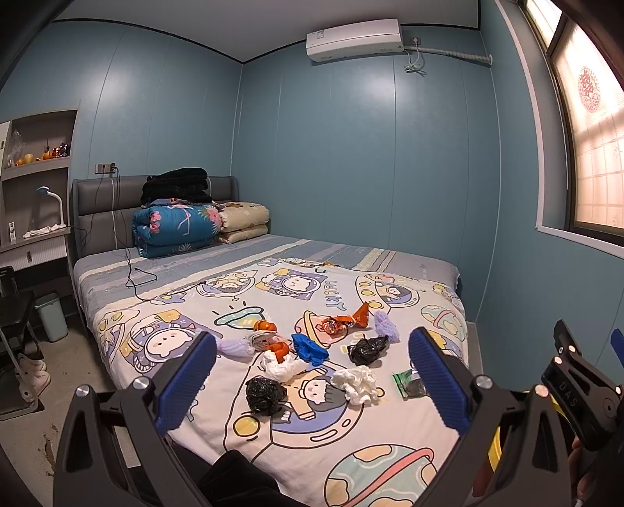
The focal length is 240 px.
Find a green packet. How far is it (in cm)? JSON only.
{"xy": [410, 384], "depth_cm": 40.9}
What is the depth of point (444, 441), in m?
0.277
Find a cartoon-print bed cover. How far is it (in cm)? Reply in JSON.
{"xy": [351, 449], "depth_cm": 27.8}
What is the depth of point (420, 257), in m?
1.668
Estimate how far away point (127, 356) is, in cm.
46.3
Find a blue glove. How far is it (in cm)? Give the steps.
Position in the image: (310, 349)
Edge pixels: (292, 339), (324, 361)
Size in pixels = sqrt((324 - 292)^2 + (361 - 339)^2) = 39 px
Real size: about 9.1 cm
Depth = focal length * real size / size in pixels = 240 * 9.1 / 39 = 56.0 cm
